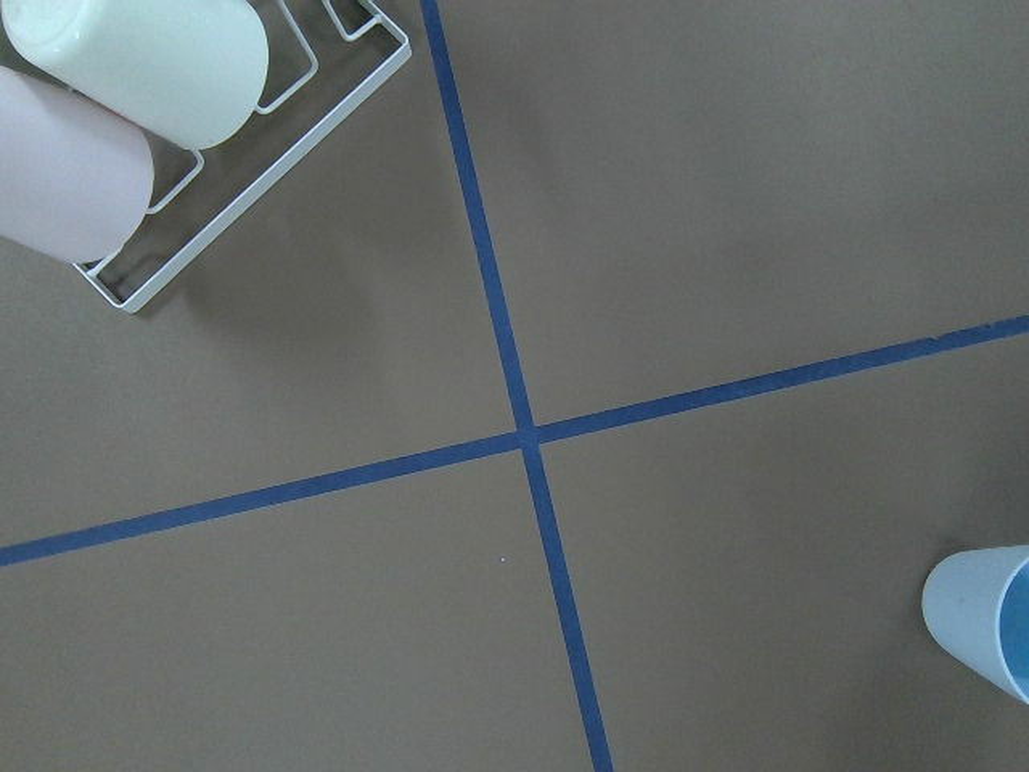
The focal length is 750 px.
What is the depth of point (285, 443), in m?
0.42
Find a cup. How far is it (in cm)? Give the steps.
Pixel: (180, 65)
Edges: (52, 74), (266, 74)
Apparent size = 266 - 52 = 214 px
Physical size: about 8.7 cm
Depth = focal length * physical size / apparent size = 750 * 8.7 / 214 = 30.5 cm
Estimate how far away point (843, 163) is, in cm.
43.0
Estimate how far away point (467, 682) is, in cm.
40.1
